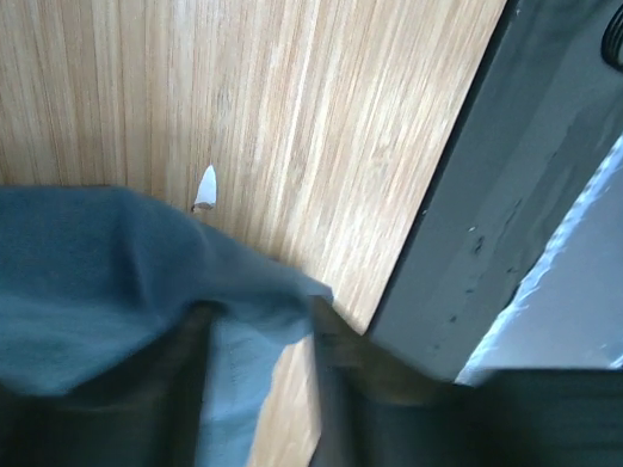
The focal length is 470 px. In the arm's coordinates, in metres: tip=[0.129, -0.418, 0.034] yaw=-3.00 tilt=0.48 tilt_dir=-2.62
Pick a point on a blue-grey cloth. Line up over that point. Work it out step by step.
Blue-grey cloth: pixel (28, 287)
Where the gripper would land: (263, 298)
Gap right in the image: about -0.061 m
Gap up in the image: about 0.026 m
Image right, in the arm's axes = (cos(yaw), sin(yaw)) = (cos(-3.00), sin(-3.00)) = (-0.990, -0.141)
Image up, in the arm's axes = (-sin(yaw), cos(yaw)) = (0.141, -0.990)
Move = gap right * image right + gap up * image up = -0.061 * (-0.990, -0.141) + 0.026 * (0.141, -0.990) = (0.064, -0.017) m
Target = tip + move = (0.129, -0.418) + (0.064, -0.017) = (0.193, -0.435) m
Length of the move = sqrt(0.064^2 + (-0.017)^2) = 0.066 m
Lined up before moving (within 0.02 m)? 0.066 >= 0.02, so no
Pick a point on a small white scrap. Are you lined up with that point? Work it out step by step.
Small white scrap: pixel (205, 200)
Where the gripper would land: (263, 298)
Gap right in the image: about -0.009 m
Gap up in the image: about 0.028 m
Image right, in the arm's axes = (cos(yaw), sin(yaw)) = (cos(-3.00), sin(-3.00)) = (-0.990, -0.141)
Image up, in the arm's axes = (-sin(yaw), cos(yaw)) = (0.141, -0.990)
Move = gap right * image right + gap up * image up = -0.009 * (-0.990, -0.141) + 0.028 * (0.141, -0.990) = (0.013, -0.026) m
Target = tip + move = (0.129, -0.418) + (0.013, -0.026) = (0.142, -0.444) m
Length of the move = sqrt(0.013^2 + (-0.026)^2) = 0.029 m
Lined up (within 0.02 m)? 0.029 >= 0.02, so no
